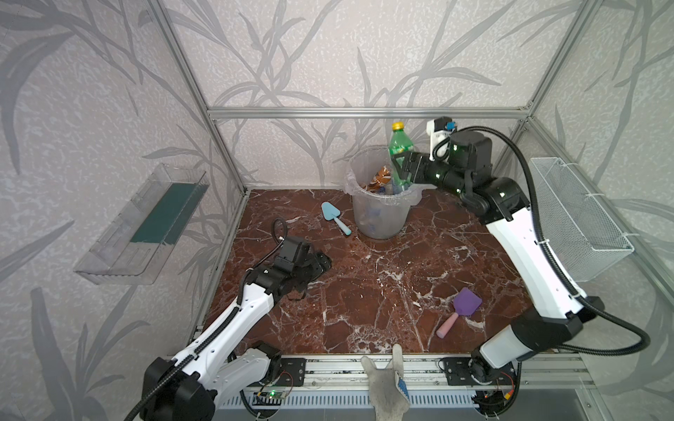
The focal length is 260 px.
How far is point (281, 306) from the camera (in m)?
0.878
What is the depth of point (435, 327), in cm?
83.8
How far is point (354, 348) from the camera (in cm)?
79.8
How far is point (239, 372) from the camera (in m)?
0.546
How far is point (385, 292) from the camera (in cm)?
91.5
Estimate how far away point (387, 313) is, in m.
0.868
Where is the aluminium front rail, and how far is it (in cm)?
(325, 369), 76.8 cm
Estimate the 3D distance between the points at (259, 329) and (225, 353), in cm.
41.2
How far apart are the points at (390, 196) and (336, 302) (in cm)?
40.7
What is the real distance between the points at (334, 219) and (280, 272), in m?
0.553
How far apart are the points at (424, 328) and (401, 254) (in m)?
0.281
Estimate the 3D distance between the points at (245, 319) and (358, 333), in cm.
44.5
